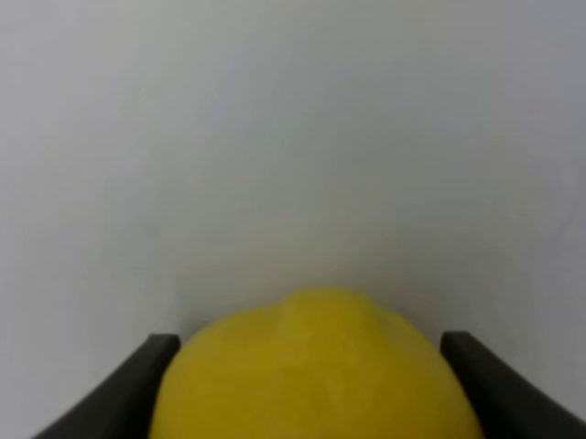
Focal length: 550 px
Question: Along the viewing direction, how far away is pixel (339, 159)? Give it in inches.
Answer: 4.7 in

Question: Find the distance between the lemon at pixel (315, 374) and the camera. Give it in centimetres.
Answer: 8.6 cm

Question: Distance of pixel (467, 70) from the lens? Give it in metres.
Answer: 0.113 m

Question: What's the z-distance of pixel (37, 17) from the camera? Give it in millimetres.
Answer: 107 mm

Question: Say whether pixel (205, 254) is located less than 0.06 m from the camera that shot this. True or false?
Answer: False

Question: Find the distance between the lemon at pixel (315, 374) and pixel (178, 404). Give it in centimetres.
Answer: 2.4 cm

